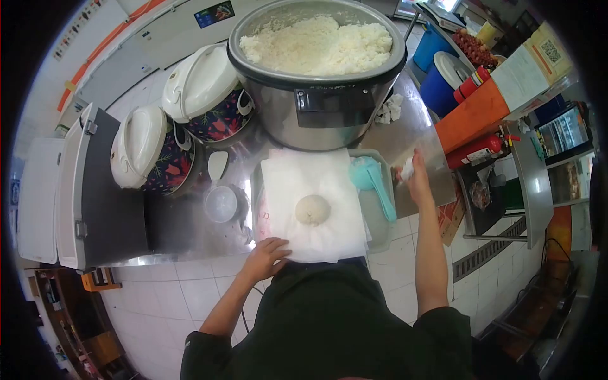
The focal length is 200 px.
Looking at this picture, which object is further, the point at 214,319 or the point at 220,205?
the point at 220,205

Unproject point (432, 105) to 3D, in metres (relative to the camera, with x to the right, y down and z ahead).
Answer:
(1.078, -0.818, 1.284)

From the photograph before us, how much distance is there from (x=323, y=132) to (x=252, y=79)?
0.27 m

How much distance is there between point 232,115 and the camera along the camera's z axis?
18.54 inches

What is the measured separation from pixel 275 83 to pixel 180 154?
1.223ft

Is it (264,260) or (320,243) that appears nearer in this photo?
(264,260)

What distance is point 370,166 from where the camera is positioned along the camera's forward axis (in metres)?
0.49

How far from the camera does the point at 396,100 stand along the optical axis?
54.4 cm

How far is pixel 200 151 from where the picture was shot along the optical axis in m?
0.60

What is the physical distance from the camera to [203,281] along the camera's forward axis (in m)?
1.30

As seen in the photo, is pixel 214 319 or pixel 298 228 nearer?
pixel 214 319

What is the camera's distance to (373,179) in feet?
1.63

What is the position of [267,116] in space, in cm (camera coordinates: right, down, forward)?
(-10.3, -21.4, 46.0)

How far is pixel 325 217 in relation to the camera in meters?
0.53

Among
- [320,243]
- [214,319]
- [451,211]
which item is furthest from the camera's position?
[451,211]

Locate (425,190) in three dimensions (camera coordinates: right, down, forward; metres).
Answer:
(0.275, -0.023, 0.396)

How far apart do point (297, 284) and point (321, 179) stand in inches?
11.35

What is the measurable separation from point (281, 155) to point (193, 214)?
13.42 inches

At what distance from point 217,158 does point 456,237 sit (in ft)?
6.01

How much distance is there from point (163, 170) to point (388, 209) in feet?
2.05

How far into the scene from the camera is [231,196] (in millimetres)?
485

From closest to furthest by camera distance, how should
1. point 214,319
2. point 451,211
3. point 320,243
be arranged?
point 214,319, point 320,243, point 451,211

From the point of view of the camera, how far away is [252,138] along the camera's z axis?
0.67 meters
